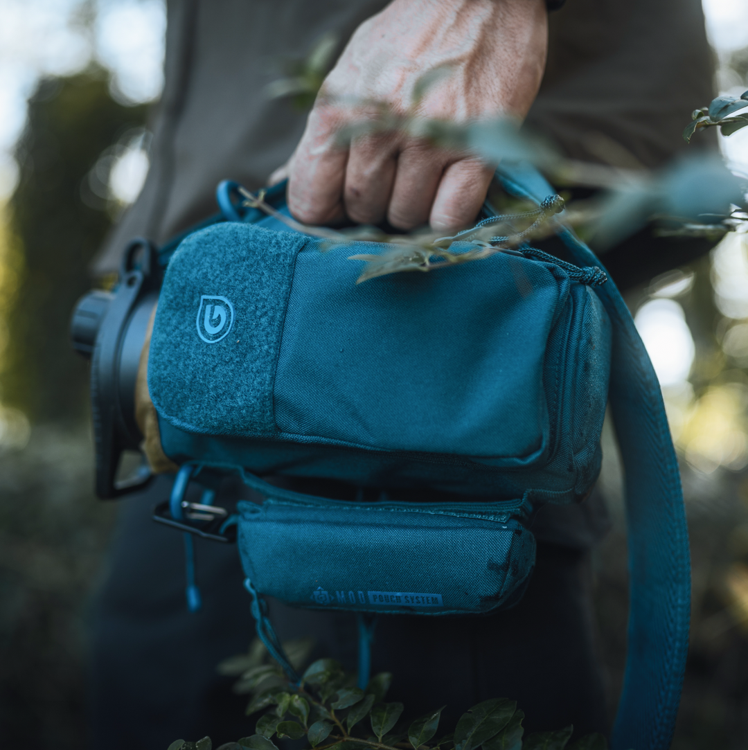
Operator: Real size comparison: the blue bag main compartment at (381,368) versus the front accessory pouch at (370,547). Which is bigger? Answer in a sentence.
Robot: my pick is the blue bag main compartment
